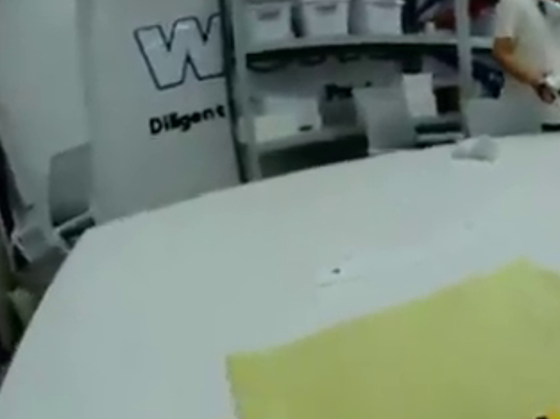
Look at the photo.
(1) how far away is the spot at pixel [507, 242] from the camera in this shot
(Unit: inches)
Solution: 18.0 in, roughly.
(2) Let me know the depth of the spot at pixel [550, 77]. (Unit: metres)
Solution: 1.186 m.
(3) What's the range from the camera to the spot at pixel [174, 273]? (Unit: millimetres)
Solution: 566 mm or so.
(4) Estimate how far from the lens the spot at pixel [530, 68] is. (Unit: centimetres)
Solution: The camera is 128.9 cm from the spot at pixel [530, 68].
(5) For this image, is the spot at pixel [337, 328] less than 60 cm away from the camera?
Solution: Yes
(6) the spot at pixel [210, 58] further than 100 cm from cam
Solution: Yes
